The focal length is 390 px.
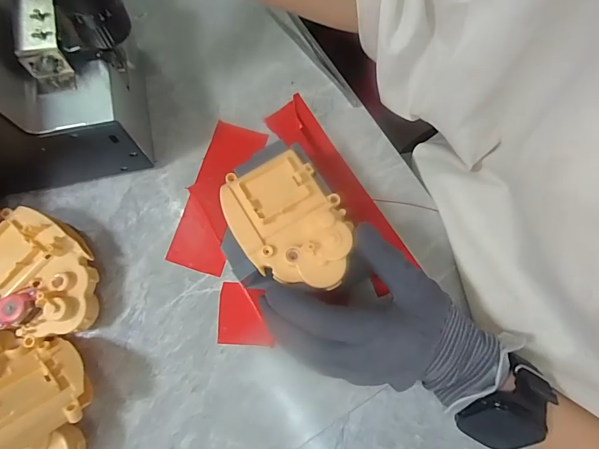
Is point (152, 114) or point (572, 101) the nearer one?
point (572, 101)

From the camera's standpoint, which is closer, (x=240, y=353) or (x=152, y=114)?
(x=240, y=353)

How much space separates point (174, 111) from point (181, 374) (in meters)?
0.22

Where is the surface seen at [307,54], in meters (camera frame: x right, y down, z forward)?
(0.008, -0.160, 0.366)

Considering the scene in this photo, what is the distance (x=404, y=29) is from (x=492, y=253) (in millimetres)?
178

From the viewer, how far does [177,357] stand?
297 mm

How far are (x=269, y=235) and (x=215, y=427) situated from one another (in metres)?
0.15

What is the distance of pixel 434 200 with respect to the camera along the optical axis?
33.3 centimetres

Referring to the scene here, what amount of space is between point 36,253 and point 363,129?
0.28 metres

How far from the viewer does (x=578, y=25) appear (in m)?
0.19

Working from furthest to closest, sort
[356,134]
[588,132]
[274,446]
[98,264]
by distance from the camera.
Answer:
[356,134] → [98,264] → [274,446] → [588,132]

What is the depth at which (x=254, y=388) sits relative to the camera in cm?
28.9

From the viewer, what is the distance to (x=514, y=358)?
0.25 m

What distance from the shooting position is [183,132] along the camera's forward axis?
344 millimetres

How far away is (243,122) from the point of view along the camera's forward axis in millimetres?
348

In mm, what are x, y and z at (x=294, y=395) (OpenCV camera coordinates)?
(-4, 128, 290)

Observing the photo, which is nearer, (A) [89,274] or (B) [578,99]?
(B) [578,99]

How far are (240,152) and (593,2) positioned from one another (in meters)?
0.25

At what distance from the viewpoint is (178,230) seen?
1.052 feet

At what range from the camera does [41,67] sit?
25.2 centimetres

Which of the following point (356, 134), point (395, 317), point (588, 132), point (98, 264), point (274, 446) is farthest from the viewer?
point (356, 134)

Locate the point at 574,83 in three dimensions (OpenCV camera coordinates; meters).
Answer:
(0.139, -0.071, 0.198)

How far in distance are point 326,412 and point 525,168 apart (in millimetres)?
217
